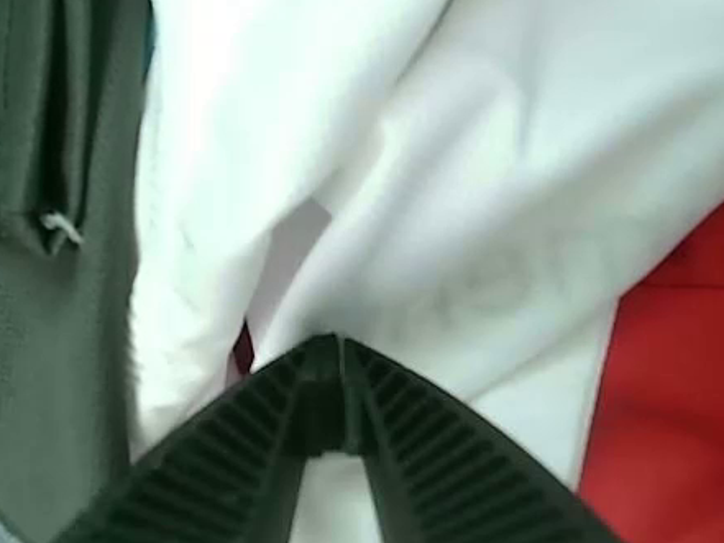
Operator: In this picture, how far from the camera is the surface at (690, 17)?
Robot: It's roughly 0.121 meters from the lens.
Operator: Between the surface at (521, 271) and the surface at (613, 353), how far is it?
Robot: Straight line: 0.028 meters.
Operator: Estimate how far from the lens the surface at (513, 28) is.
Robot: Depth: 0.120 meters.
